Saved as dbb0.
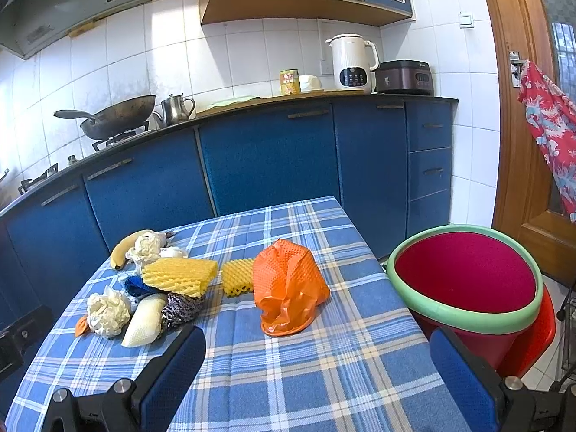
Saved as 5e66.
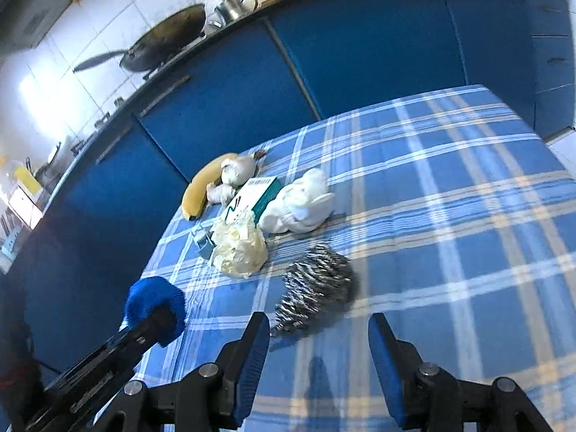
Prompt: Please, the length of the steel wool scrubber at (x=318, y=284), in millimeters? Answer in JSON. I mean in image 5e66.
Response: {"value_mm": 60}

